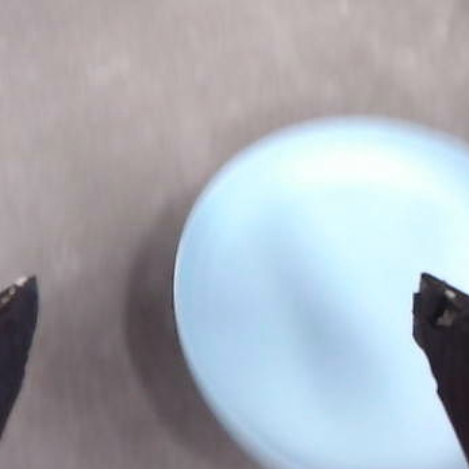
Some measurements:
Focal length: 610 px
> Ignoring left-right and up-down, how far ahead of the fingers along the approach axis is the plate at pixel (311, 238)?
About 19.1 centimetres.
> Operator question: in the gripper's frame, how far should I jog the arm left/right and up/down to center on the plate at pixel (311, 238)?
It's 4.7 centimetres right and 8.2 centimetres down.
